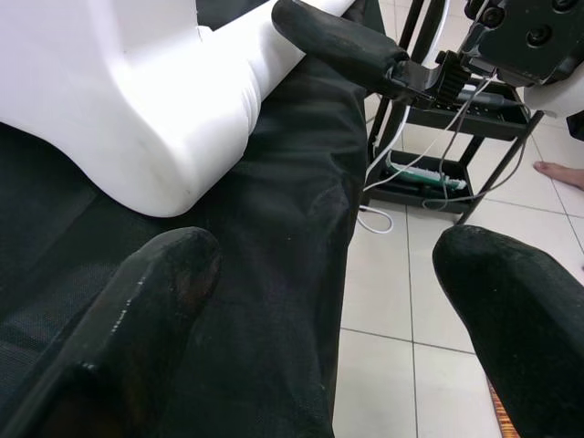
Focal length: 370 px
For my depth test, please say which of point 538,370 and point 492,130 is the farther object. Answer in a sentence.
In terms of distance to the camera, between point 538,370 and point 492,130 the larger belongs to point 492,130.

how about point 163,48, is it farther than 0.3 meters from the camera
No.

quick check: point 316,172 or point 418,338 closer to cam? Answer in a sentence.
The nearer to the camera, of point 316,172 and point 418,338, is point 316,172.

Report the point-to-point distance between point 316,172 and point 177,258. (in metres) Answer in a sentence.
Measured point to point, point 316,172 and point 177,258 are 0.110 meters apart.

quick q: point 94,149 under 0.3 meters from the cam?
Yes.

What's the depth of point 177,258 in this frame? (in metres) Answer in a sentence.
From the lens, point 177,258 is about 0.078 meters away.

